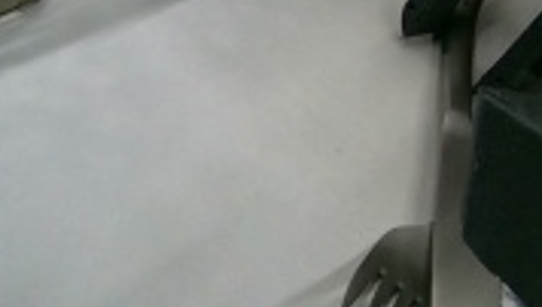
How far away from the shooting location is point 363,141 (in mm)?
234

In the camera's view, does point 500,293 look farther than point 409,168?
No

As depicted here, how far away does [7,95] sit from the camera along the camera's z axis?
0.205 metres

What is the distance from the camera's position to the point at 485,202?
0.095 metres

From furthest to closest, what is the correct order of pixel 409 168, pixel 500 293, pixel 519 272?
1. pixel 409 168
2. pixel 500 293
3. pixel 519 272

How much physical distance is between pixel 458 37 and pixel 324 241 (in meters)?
0.113

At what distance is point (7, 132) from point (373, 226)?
117 mm

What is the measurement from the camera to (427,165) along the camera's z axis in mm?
235

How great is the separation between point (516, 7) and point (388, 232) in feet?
0.483

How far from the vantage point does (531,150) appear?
0.086m

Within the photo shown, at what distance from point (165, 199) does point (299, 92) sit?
6.8cm

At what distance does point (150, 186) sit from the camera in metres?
0.200

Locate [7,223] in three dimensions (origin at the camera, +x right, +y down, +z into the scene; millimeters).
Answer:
(-74, 20, 180)

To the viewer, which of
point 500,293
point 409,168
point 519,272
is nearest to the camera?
point 519,272

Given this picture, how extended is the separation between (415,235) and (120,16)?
5.02 inches

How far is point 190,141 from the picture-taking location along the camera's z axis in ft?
0.703

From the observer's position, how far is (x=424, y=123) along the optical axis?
247 millimetres

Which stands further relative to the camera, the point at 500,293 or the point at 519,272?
the point at 500,293

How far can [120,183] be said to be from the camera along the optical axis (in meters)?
0.197

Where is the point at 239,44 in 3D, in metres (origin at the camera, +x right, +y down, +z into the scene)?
(-0.012, -0.041, 0.247)

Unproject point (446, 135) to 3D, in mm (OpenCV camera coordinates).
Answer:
(59, -7, 239)

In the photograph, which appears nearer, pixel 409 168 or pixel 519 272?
pixel 519 272

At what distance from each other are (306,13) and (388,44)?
3.4cm
